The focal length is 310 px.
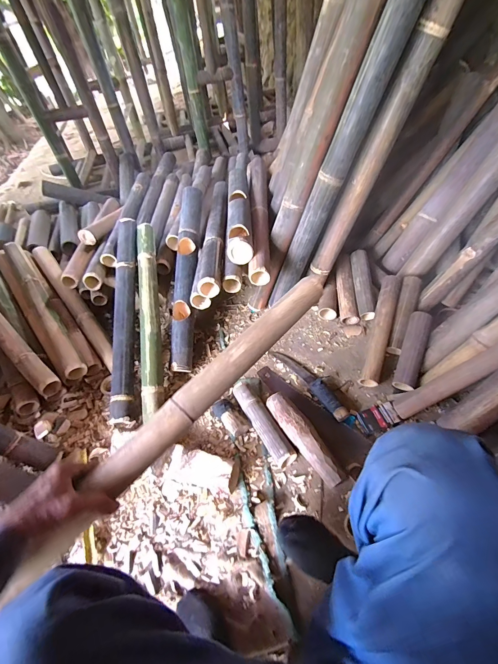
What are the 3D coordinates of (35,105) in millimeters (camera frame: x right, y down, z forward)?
(-949, -1009, 1358)

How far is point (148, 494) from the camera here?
2.372ft

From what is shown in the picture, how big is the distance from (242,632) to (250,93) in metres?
2.259

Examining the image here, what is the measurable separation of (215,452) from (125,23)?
5.873ft

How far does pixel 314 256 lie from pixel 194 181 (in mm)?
705

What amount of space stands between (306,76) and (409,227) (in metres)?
0.553

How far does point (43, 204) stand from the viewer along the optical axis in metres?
1.747

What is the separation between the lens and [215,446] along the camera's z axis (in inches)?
30.82

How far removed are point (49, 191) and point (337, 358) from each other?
57.95 inches

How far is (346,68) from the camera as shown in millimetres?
633

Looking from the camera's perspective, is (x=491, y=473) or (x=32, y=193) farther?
(x=32, y=193)

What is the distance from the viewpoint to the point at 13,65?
4.102ft

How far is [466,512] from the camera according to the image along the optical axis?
0.218 metres

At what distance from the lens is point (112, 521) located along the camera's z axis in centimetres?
68.6

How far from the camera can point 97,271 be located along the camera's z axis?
97.1cm

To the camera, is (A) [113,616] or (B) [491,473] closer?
(B) [491,473]

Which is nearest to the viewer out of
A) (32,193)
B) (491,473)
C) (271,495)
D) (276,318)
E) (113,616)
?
(491,473)

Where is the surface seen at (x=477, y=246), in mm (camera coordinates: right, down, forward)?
(630, -236, 842)

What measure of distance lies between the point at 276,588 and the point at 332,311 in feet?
2.422

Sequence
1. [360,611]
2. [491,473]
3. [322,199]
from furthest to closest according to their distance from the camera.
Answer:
[322,199], [360,611], [491,473]

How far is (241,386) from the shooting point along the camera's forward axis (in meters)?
0.841

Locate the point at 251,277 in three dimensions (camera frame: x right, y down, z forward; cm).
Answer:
(0.8, -15.1, 84.1)
